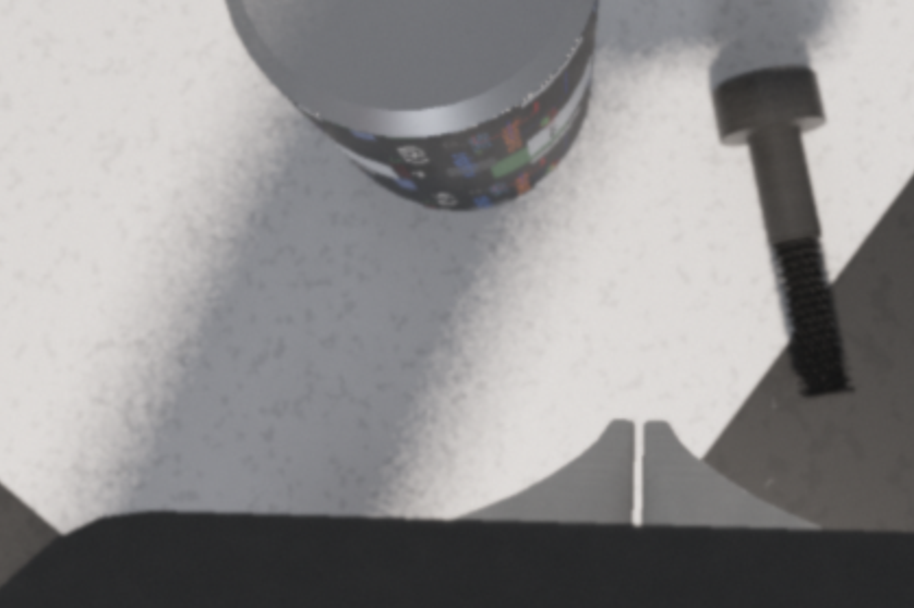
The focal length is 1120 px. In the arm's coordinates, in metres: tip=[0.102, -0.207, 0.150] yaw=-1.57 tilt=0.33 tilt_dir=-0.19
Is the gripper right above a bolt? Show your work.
Bolt: pixel (788, 205)
Spot straight below the gripper: (601, 412)
Error right in the picture ≈ 0.048 m
Error up in the picture ≈ 0.056 m
Picture right, in the arm's axes = (cos(yaw), sin(yaw)) = (cos(-1.57), sin(-1.57)) = (0.001, -1.000)
Picture up, in the arm's axes = (-sin(yaw), cos(yaw)) = (1.000, 0.001)
Move = error right × picture right + error up × picture up = 0.048 × (0.001, -1.000) + 0.056 × (1.000, 0.001) = (0.056, -0.048) m
New position = tip + move = (0.102, -0.207) + (0.056, -0.048) = (0.158, -0.255) m
Distance to move = √(0.056² + (-0.048)²) = 0.074 m
Lined up (within 0.02 m)? 0.074 ≥ 0.02, so no
